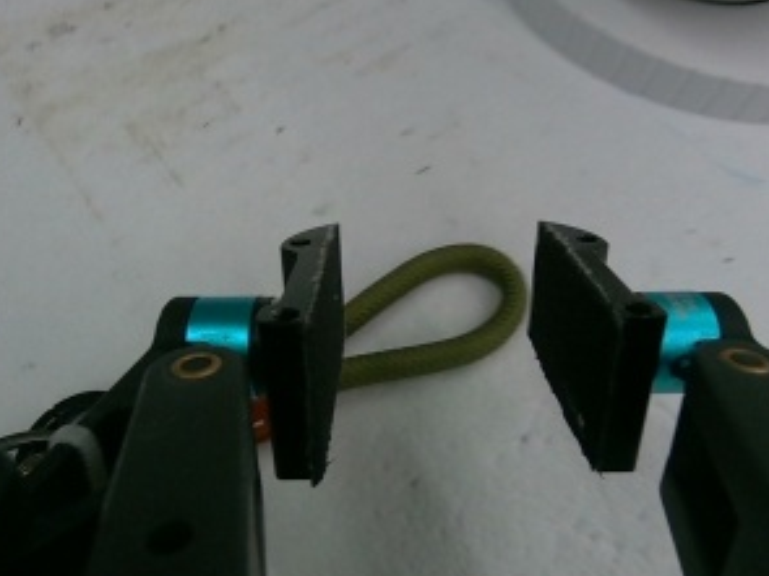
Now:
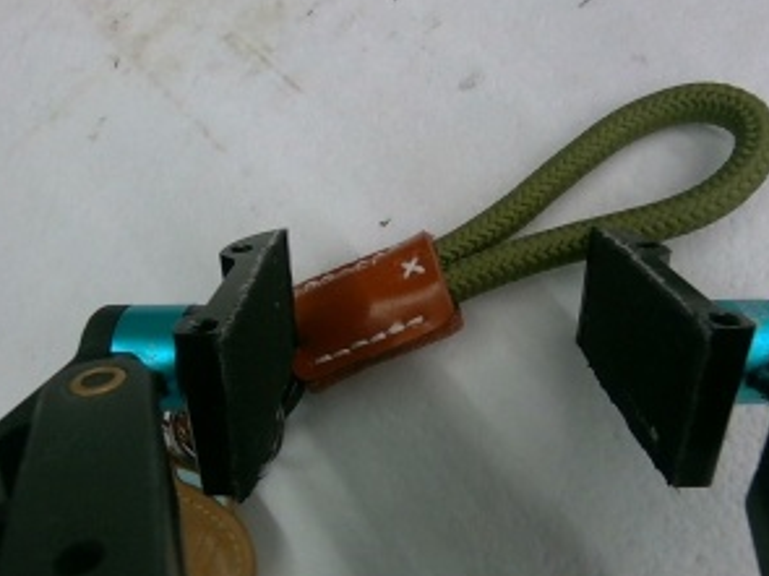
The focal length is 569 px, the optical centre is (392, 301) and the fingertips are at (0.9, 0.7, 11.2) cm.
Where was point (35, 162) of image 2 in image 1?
out of view
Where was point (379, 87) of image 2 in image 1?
[248, 197]
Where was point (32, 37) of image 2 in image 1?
out of view
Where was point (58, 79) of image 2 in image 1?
out of view
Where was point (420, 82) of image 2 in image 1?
[283, 201]
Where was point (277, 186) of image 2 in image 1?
[141, 259]
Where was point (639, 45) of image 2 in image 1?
[454, 212]
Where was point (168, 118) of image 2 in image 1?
[55, 180]
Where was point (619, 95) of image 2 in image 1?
[432, 242]
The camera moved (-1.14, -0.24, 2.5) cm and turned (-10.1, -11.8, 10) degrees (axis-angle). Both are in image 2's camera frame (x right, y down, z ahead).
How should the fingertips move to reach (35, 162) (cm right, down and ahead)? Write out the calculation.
In image 1: out of view, so can't triangulate
Depth by eye ≈ 14.4 cm
Right of the camera = (x - centre x) * depth / focal length = (35 - 392) * 14.4 / 569 = -9.0 cm
Down from the camera = (y - centre y) * depth / focal length = (162 - 301) * 14.4 / 569 = -3.5 cm
From the fingertips = (right, down, depth) - fingertips = (-9.0, -3.5, 14.4) - (0.9, 0.7, 11.2) = (-9.9, -4.2, 3.2) cm
Is that point where the fingertips would close? no
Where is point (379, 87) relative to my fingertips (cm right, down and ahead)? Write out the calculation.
In image 1: (248, 197)
Lens distortion: small
Without the rotation = (248, 197) rotated by (10.1, 11.8, -10) degrees = (339, 112)
Disparity in x = 339 - 379 = -40 px
Pixels from centre = 339 - 392 = -53 px
Depth = (focal length * move right - pixels from centre * move ahead) / disparity = (569 * (-1.14) - (-53) * 2.5) / (-40) = (-648.66 - (-132.5)) / (-40) = -516.16 / (-40) = 12.9 cm
Right of the camera = (x - centre x) * depth / focal length = (379 - 392) * 12.9 / 569 = -0.3 cm
Down from the camera = (y - centre y) * depth / focal length = (87 - 301) * 12.9 / 569 = -4.9 cm
From the fingertips = (right, down, depth) - fingertips = (-0.3, -4.9, 12.9) - (0.9, 0.7, 11.2) = (-1.2, -5.6, 1.7) cm
Is that point where the fingertips would close? no
